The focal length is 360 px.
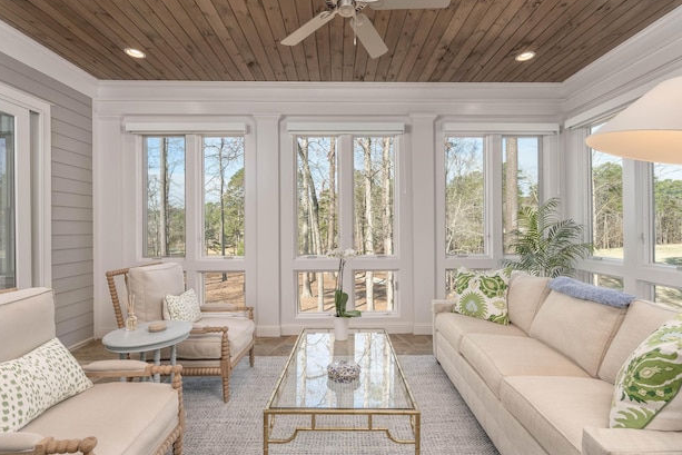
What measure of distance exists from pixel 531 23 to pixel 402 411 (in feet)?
9.76

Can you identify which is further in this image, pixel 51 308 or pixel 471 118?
pixel 471 118

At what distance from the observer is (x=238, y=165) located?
4256mm

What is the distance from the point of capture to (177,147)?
4.24 meters

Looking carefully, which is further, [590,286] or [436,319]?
[436,319]

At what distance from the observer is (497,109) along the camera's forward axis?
4.17 m

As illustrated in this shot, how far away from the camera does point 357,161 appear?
169 inches

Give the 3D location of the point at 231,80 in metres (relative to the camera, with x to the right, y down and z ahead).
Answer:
(-1.19, -1.61, 4.00)

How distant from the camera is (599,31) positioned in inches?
118

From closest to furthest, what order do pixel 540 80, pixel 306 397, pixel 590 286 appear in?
pixel 306 397 < pixel 590 286 < pixel 540 80

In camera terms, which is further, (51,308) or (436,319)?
(436,319)

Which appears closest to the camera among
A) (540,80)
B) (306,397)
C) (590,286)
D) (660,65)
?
(306,397)

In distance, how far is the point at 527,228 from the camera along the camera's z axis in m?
4.17

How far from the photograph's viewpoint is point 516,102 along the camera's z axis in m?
4.17

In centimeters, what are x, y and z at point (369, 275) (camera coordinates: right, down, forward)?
(35, 57, 435)

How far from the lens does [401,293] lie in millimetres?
4236

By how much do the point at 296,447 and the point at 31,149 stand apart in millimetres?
3416

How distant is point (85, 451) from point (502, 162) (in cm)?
438

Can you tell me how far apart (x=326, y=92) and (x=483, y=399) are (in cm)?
336

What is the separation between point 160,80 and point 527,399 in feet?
14.4

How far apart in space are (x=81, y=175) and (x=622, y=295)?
4.76m

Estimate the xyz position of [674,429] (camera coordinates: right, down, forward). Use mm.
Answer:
(1112, 675, 1200)

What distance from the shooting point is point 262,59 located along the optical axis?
137 inches
